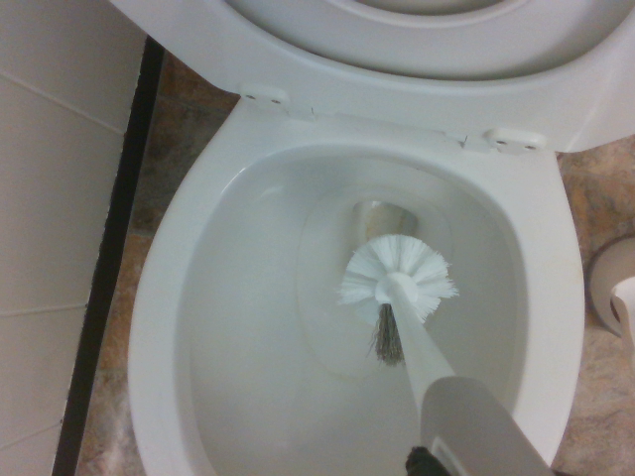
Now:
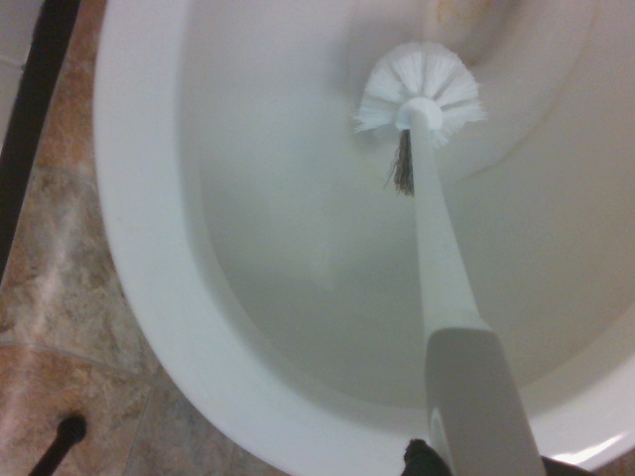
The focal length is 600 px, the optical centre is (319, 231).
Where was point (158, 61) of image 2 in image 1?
[163, 350]
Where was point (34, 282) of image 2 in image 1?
[101, 456]
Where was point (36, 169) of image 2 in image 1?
[98, 371]
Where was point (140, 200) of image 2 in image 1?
[158, 430]
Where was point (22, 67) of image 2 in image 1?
[86, 306]
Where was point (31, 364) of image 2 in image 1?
out of view
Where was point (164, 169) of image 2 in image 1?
[171, 409]
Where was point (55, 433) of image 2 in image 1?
out of view
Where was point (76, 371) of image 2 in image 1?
out of view
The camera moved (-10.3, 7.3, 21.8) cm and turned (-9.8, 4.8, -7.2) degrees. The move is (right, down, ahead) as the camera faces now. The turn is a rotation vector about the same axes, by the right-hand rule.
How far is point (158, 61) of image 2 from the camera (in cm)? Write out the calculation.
Same point in image 1: (163, 350)
Lens distortion: small
Without the rotation = (163, 350) rotated by (9.8, -4.8, 7.2) degrees = (104, 224)
Shift in y = 224 - 61 = 163 px
Pixels from centre = 224 - 231 = -7 px
Depth = (focal length * move down - pixels from centre * move ahead) / shift = (600 * 7.3 - (-7) * 21.8) / 163 = (4380 - (-152.6)) / 163 = 4532.6 / 163 = 27.8 cm
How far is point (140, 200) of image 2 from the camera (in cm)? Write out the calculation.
Same point in image 1: (158, 430)
Lens distortion: small
Without the rotation = (158, 430) rotated by (9.8, -4.8, 7.2) degrees = (93, 301)
Shift in y = 301 - 200 = 101 px
Pixels from centre = 301 - 231 = 70 px
Depth = (focal length * move down - pixels from centre * move ahead) / shift = (600 * 7.3 - 70 * 21.8) / 101 = (4380 - 1526) / 101 = 2854 / 101 = 28.3 cm
